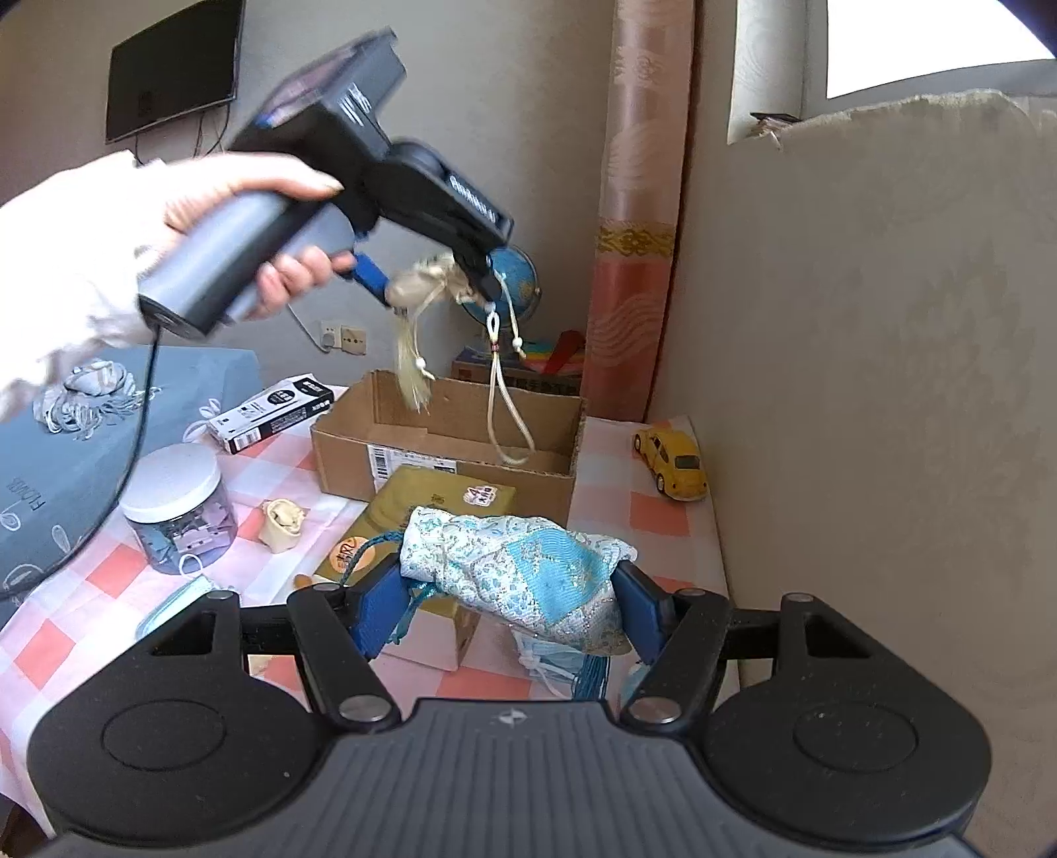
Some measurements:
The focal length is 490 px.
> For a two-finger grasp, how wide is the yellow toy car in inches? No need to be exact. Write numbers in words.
Two inches
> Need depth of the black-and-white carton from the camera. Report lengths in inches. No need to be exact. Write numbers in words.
Twenty-one inches
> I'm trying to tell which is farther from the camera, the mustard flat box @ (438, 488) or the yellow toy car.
The yellow toy car
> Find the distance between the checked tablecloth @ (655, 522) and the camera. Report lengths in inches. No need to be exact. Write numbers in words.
Seventeen inches
